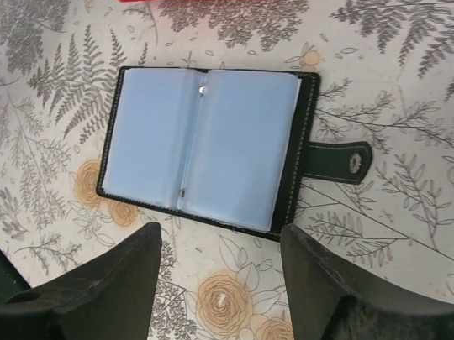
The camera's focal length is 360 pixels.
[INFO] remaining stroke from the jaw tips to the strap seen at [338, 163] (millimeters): 62
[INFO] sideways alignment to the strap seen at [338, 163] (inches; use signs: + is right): 2.6
